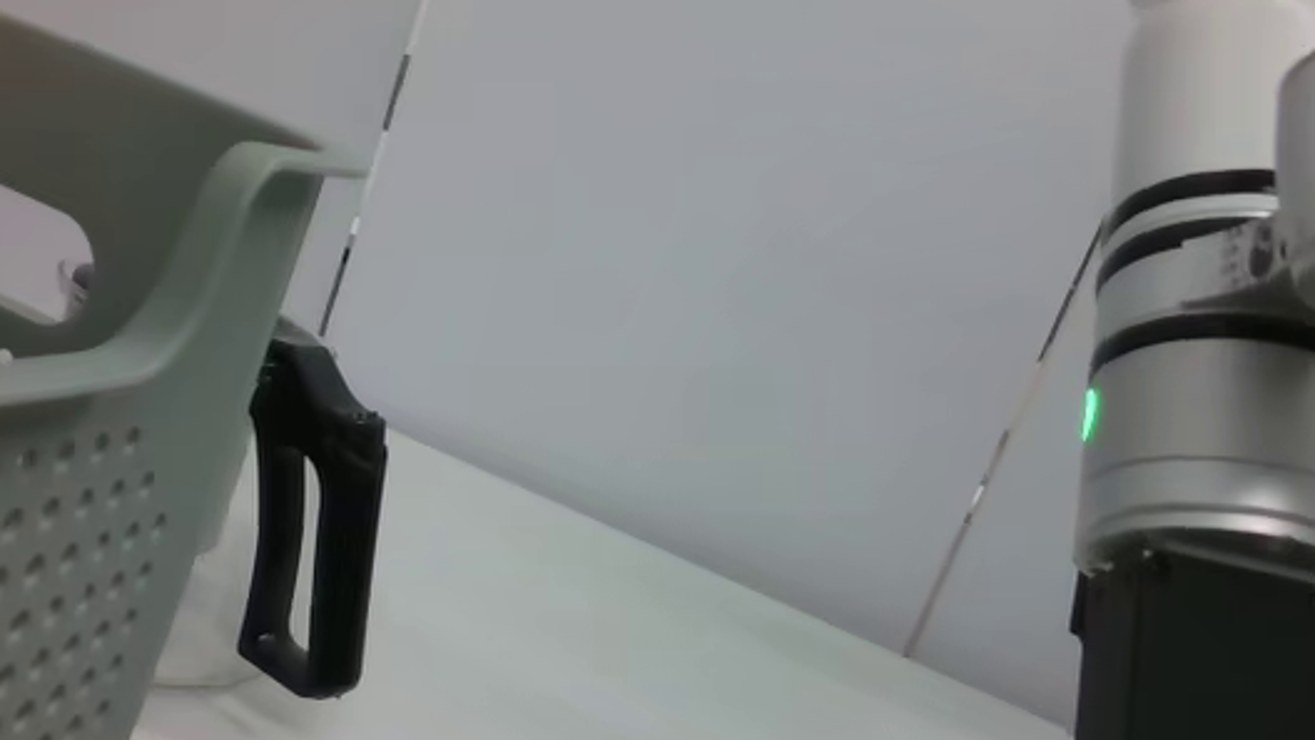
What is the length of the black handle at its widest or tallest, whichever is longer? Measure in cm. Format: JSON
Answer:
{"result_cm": 11.0}
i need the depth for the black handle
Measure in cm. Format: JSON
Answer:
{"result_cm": 46.2}
